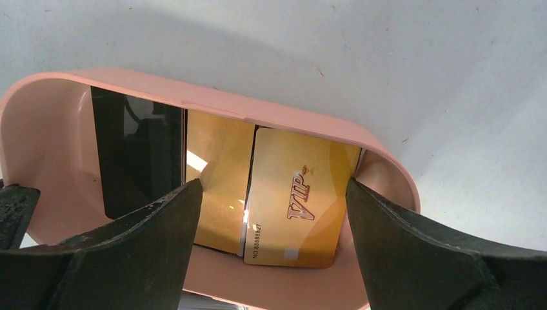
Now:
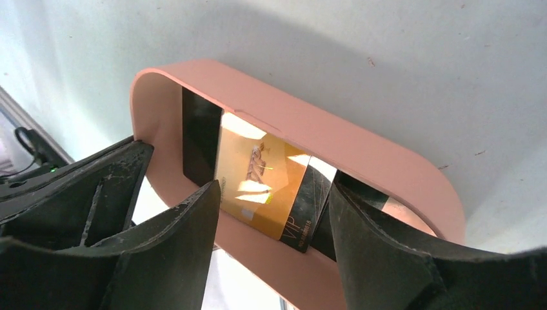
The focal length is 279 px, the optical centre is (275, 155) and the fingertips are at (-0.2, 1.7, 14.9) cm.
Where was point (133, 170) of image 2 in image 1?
[6, 228]
